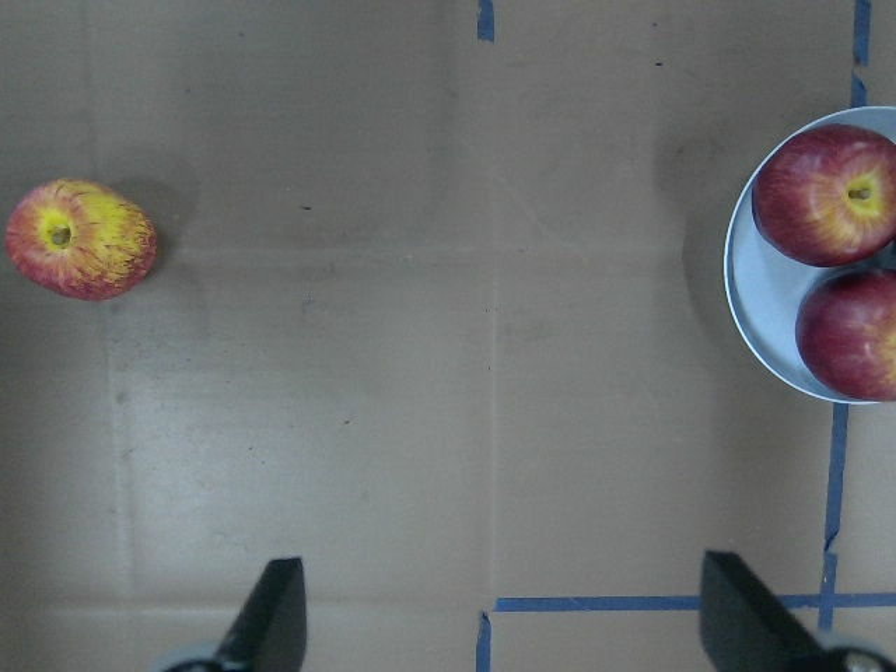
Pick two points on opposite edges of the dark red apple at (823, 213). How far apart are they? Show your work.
Real size ≈ 7.7 cm
Endpoints: (823, 126), (823, 266)
Size in pixels = 266 - 126 = 140 px
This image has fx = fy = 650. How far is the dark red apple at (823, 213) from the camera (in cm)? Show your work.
Distance from the camera = focal length · real size / size in pixels = 650 · 7.7 / 140 = 35.8 cm
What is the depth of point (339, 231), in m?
0.417
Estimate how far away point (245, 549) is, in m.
0.440
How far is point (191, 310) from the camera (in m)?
0.422
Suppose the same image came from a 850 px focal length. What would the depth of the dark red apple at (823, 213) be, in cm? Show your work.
Distance from the camera = focal length · real size / size in pixels = 850 · 7.7 / 140 = 46.8 cm
